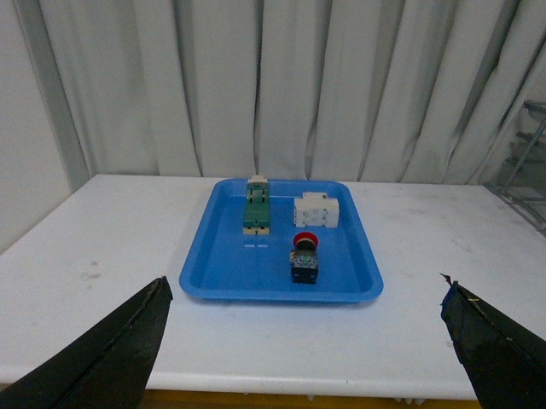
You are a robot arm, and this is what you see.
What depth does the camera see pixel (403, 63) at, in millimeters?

The depth is 603 mm.

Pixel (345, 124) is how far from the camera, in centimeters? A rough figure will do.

The depth is 67 cm.

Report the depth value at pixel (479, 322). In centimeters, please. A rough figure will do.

Roughly 8 cm.

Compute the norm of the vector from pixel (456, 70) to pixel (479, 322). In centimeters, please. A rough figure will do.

The distance is about 64 cm.

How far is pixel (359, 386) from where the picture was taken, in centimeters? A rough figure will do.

35 cm or so.

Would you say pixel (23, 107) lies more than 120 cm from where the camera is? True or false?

False.

